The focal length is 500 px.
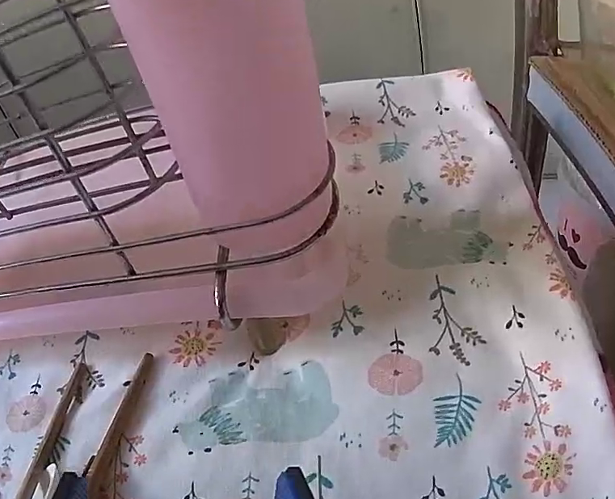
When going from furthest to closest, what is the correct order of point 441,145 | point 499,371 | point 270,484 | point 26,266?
1. point 441,145
2. point 26,266
3. point 499,371
4. point 270,484

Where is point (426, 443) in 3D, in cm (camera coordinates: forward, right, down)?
(17.2, 4.7, 6.8)

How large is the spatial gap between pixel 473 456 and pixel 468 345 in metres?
0.049

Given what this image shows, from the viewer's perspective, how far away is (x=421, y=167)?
278 mm

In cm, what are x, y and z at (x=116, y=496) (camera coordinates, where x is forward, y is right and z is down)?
(16.8, -7.3, 9.7)

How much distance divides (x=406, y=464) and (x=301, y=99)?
0.129 meters

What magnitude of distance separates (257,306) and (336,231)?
1.79 inches

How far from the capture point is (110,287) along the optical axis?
0.201m

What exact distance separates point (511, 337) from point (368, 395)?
68mm

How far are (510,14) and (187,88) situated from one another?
2.761ft

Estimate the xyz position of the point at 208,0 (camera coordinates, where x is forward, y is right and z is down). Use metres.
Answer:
(0.120, -0.021, -0.067)

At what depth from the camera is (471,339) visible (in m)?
0.203

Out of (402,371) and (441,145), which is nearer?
(402,371)

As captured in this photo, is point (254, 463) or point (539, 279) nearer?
point (254, 463)

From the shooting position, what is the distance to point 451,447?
0.169m

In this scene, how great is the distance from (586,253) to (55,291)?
0.694 metres

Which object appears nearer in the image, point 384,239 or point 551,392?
point 551,392

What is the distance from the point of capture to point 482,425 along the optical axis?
0.174 metres

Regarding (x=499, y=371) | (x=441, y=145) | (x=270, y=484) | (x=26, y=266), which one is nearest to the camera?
(x=270, y=484)

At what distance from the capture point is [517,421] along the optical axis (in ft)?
0.566

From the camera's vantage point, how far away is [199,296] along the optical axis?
0.195 meters

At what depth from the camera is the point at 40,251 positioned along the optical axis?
222mm

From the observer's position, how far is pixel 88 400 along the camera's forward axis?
0.661 feet
